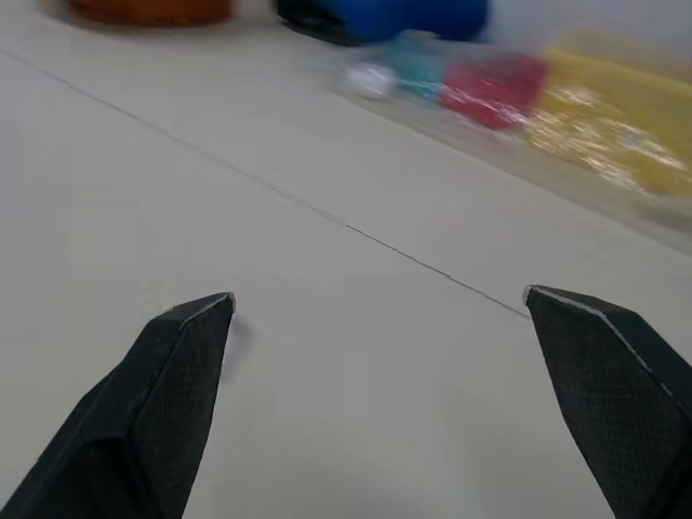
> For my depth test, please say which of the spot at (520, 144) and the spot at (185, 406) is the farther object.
the spot at (520, 144)
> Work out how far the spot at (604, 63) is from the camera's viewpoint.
28.7 cm
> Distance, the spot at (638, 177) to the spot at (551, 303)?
26.3 cm
